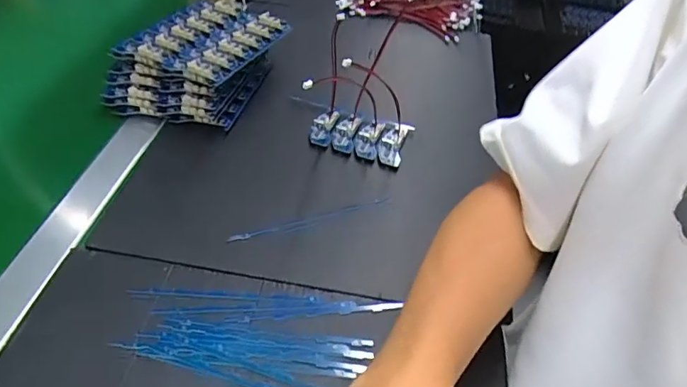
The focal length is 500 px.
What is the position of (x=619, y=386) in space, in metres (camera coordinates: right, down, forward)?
(0.173, 0.121, 0.309)

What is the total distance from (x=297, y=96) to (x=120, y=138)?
0.201m

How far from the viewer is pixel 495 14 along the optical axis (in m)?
1.586

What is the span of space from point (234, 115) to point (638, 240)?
1.354ft

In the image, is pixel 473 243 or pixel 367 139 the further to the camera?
pixel 367 139

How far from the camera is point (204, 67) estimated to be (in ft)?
1.668

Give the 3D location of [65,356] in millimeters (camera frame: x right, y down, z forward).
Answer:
(-202, 118, 360)

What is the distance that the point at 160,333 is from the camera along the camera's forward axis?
372mm

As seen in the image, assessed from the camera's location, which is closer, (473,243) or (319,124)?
(473,243)

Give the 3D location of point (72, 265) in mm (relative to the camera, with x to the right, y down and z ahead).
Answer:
(-223, 59, 408)

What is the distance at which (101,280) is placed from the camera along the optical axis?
1.339 feet

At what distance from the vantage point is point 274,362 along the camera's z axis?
1.186 feet

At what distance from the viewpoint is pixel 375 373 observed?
0.840ft

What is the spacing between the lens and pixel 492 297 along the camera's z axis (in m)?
0.314

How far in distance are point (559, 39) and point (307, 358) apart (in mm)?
1659

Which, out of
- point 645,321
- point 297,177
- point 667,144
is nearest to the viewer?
point 667,144

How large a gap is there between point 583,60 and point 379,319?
23.4cm

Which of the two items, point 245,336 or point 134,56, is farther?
point 134,56

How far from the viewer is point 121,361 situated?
356mm

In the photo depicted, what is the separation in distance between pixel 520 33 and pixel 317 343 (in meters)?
1.538

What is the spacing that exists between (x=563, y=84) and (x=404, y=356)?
0.666ft

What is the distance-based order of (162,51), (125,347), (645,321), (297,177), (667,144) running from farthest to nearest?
(297,177) → (162,51) → (125,347) → (645,321) → (667,144)

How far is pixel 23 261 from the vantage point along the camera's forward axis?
0.424 meters
